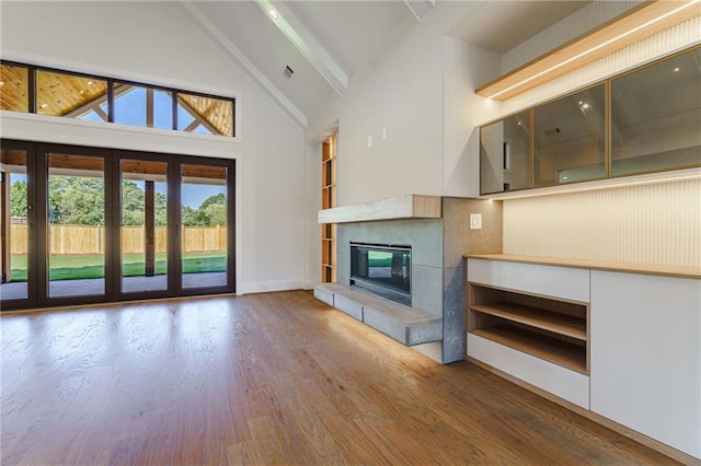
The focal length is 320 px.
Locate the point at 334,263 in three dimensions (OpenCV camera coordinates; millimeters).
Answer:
(-277, 525, 5641)

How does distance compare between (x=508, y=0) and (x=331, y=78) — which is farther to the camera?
(x=331, y=78)

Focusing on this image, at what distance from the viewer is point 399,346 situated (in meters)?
3.17

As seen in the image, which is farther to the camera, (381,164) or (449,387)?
(381,164)

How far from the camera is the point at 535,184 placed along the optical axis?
7.95ft

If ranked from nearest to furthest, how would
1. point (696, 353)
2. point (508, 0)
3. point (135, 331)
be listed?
point (696, 353) < point (508, 0) < point (135, 331)

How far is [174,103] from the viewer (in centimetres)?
532

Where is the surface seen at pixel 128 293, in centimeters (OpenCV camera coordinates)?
(-345, 95, 503)

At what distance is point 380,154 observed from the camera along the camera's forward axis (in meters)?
3.74

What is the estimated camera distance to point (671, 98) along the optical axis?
1.73 metres

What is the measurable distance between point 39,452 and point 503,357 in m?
2.85

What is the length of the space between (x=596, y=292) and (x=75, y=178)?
20.9 feet

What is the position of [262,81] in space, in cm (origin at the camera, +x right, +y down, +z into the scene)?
(-154, -266, 566)

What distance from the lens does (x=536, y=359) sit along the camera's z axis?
2.23 metres

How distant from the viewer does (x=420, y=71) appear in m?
3.05

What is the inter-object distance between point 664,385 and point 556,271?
754 millimetres

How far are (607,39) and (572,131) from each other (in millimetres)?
576

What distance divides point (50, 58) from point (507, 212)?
6.28 metres

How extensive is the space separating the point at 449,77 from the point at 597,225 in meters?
1.66

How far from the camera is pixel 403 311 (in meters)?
3.00

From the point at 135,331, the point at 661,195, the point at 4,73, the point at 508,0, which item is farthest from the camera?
the point at 4,73

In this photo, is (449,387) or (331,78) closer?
(449,387)

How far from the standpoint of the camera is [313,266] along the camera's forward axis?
20.0 feet
